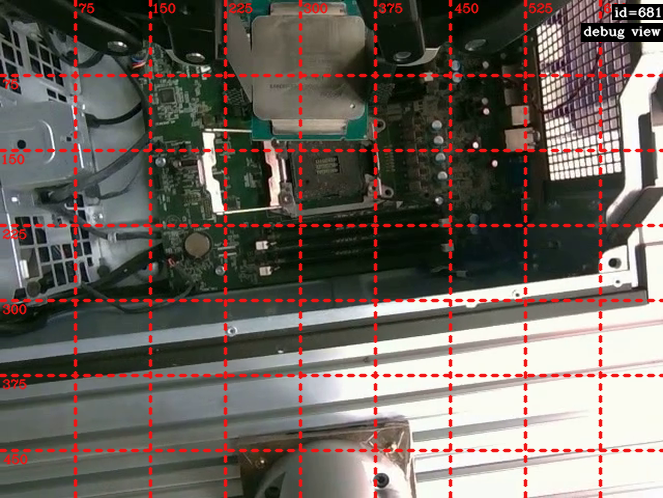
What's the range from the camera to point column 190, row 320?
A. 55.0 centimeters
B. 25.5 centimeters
B.
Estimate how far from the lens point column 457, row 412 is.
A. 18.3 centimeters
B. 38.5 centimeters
B.
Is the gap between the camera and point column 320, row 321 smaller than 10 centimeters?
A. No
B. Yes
A.
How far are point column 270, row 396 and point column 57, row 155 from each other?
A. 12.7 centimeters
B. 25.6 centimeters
B.
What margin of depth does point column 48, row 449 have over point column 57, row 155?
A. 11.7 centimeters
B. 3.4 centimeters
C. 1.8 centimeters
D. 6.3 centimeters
A.
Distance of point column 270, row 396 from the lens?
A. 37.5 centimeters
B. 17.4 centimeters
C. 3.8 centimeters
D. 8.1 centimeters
A.
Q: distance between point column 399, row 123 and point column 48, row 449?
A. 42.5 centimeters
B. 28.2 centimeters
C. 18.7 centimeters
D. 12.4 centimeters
A.
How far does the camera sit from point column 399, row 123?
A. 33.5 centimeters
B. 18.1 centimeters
A.
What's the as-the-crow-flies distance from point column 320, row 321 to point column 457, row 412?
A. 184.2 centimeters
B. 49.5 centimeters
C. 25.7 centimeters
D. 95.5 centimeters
C.
